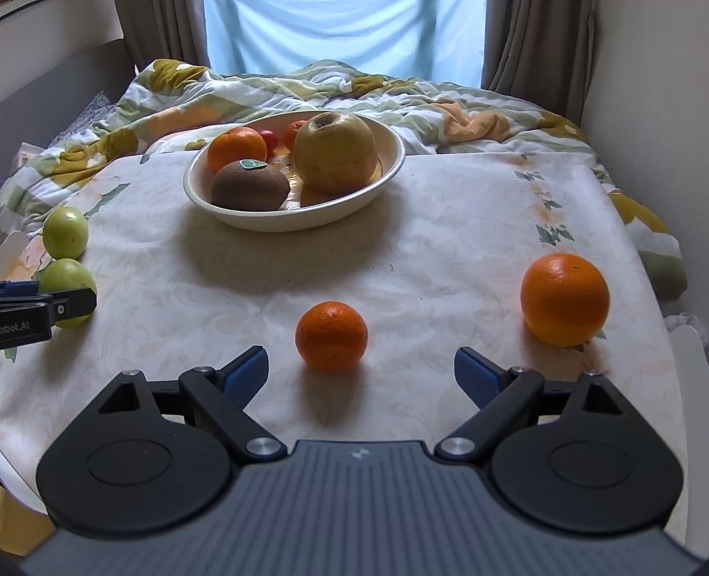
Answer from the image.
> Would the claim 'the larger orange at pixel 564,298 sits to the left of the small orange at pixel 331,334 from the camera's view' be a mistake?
Yes
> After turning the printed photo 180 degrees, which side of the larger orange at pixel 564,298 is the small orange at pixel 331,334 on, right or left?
Right
